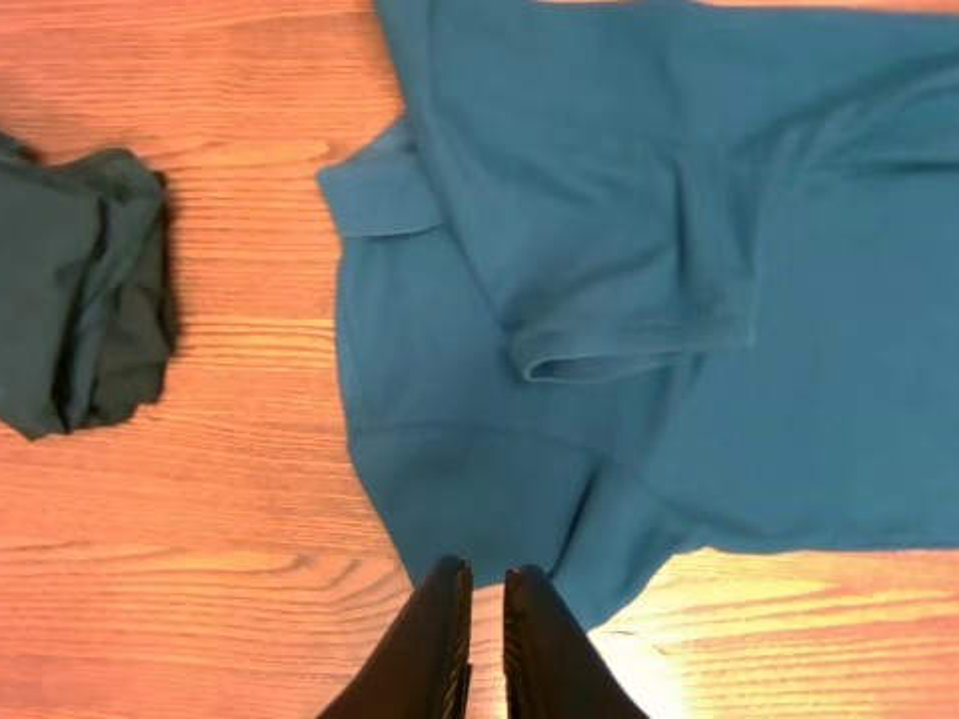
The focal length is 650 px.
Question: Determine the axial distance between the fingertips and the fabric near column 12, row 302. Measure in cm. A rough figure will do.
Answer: 29 cm.

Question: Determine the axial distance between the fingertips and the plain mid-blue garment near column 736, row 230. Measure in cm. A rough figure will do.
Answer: 35 cm.

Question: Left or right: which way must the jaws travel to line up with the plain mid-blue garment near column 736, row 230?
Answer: Right.

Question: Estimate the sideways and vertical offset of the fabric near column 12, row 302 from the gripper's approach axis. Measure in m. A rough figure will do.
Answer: Left: 0.29 m, down: 0.07 m.

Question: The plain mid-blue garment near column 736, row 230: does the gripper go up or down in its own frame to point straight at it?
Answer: Down.

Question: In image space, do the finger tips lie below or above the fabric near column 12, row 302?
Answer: Below.

